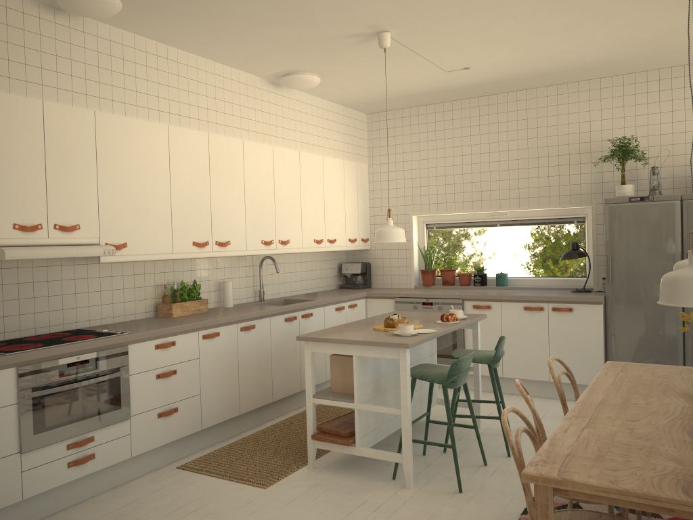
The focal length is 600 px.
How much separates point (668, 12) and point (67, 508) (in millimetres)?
4801

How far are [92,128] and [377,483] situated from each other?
9.18 ft

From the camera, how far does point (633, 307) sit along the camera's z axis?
16.3ft

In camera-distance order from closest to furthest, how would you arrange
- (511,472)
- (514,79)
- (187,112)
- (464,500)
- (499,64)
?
(464,500) → (511,472) → (187,112) → (499,64) → (514,79)

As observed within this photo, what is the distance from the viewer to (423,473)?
3.74 metres

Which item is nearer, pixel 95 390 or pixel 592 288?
pixel 95 390

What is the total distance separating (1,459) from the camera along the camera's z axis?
9.90 feet

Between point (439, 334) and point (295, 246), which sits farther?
point (295, 246)

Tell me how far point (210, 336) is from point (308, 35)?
2.22 metres

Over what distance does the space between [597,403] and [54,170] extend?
3.15 meters

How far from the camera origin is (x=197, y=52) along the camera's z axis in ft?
14.7

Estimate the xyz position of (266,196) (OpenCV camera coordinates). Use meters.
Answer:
(-0.69, -0.51, 5.23)

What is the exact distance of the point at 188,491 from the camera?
140 inches

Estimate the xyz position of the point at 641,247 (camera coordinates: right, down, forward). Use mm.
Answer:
(2427, -67, 4931)

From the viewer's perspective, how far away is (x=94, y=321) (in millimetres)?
4120

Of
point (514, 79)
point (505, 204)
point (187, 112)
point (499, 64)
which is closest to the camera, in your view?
point (187, 112)

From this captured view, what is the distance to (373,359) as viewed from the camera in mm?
3878

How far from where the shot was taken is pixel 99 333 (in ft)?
12.2

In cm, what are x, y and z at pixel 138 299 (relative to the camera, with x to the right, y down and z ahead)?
(-154, 33, 444)

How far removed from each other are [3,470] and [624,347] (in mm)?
4537

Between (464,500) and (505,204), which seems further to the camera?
(505,204)

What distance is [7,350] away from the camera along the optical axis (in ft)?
10.4

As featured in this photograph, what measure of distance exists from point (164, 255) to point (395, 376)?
6.00 ft
